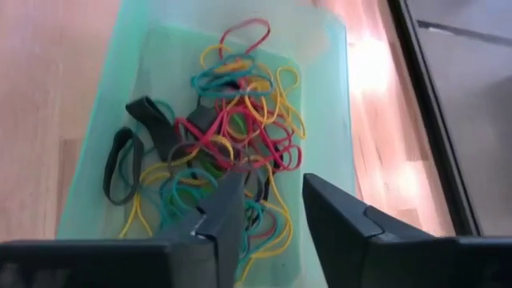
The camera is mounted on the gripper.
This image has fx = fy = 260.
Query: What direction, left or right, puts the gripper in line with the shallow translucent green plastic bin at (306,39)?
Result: Looks like right.
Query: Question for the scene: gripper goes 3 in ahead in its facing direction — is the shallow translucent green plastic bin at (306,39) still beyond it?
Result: Yes
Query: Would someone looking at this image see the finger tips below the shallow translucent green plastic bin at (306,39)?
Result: Yes.
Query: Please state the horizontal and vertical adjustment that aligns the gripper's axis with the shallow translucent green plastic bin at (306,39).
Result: Go 1.7 in to the right and 2.4 in up.
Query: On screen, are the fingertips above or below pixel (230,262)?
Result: In the picture, the fingertips are above pixel (230,262).
